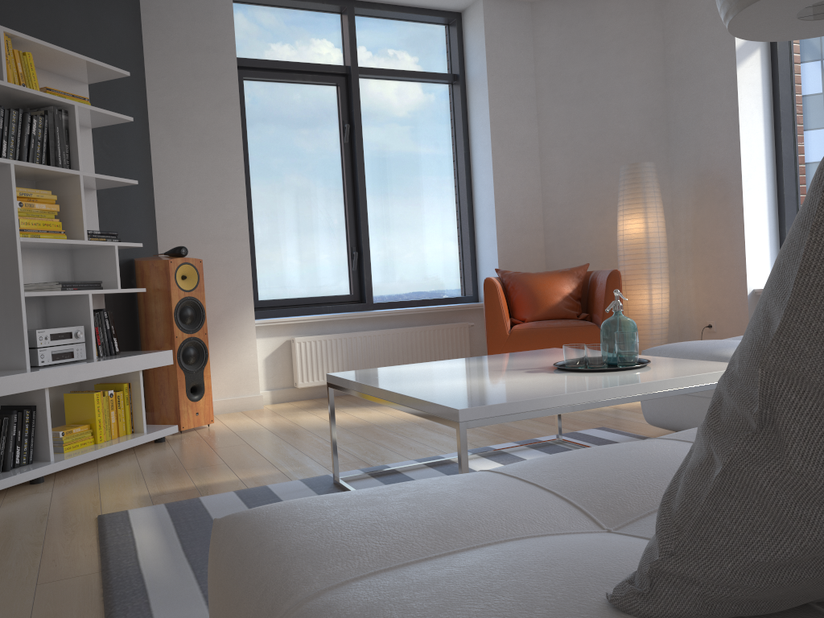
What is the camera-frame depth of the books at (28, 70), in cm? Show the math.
Edges: (24, 51), (30, 88)
Actual size parallel to the image plane: about 17.6 cm
Apparent size = sqrt((30 - 24)^2 + (88 - 51)^2) = 37 px
Focal length: about 710 px
Depth = focal length * actual size / apparent size = 710 * 17.6 / 37 = 337.7 cm
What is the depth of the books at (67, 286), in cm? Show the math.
Edges: (24, 287), (101, 285)
Actual size parallel to the image plane: about 39.7 cm
Apparent size = sqrt((101 - 24)^2 + (287 - 285)^2) = 77 px
Depth = focal length * actual size / apparent size = 710 * 39.7 / 77 = 366.1 cm
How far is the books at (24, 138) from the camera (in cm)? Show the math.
Edges: (25, 110), (22, 161)
Actual size parallel to the image plane: about 23.8 cm
Apparent size = sqrt((25 - 22)^2 + (161 - 110)^2) = 51 px
Depth = focal length * actual size / apparent size = 710 * 23.8 / 51 = 331.3 cm
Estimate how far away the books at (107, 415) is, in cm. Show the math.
Edges: (104, 389), (114, 438)
Actual size parallel to the image plane: about 25.9 cm
Apparent size = sqrt((114 - 104)^2 + (438 - 389)^2) = 50 px
Depth = focal length * actual size / apparent size = 710 * 25.9 / 50 = 367.8 cm
